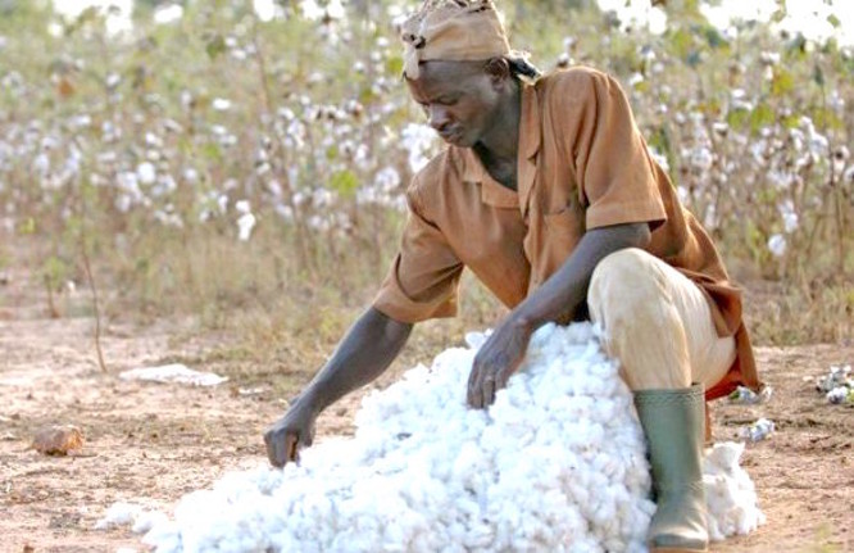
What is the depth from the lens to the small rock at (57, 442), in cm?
929.2
